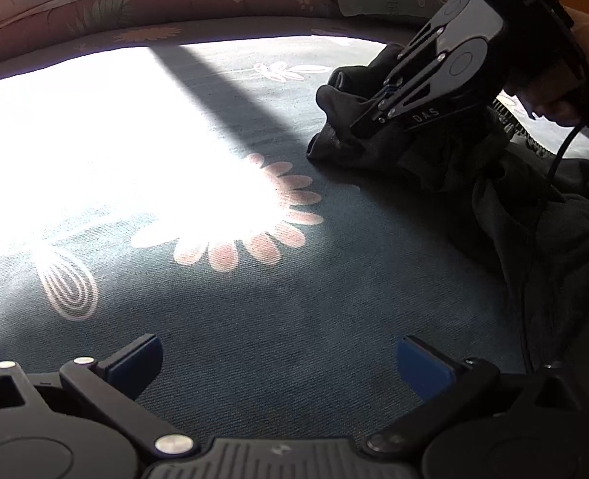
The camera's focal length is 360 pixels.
- In three-dimensional space, how far apart are the spot at pixel (423, 428) and the spot at pixel (368, 209), in centimeters? Just the number.
= 22.4
- Is the spot at pixel (368, 209) nearer the camera than the spot at pixel (408, 34) is? Yes or no?
= Yes
- Along the viewing direction, how far away is the spot at pixel (423, 428), in centimeters? Just the number.
= 6.3
- Please give distance of the spot at pixel (386, 199) from the spot at pixel (408, 34). Measure in centimeters. Just the number.
= 78.7
- What is the distance between the camera and the spot at pixel (222, 266), in centimeters? Just the number.
= 22.1
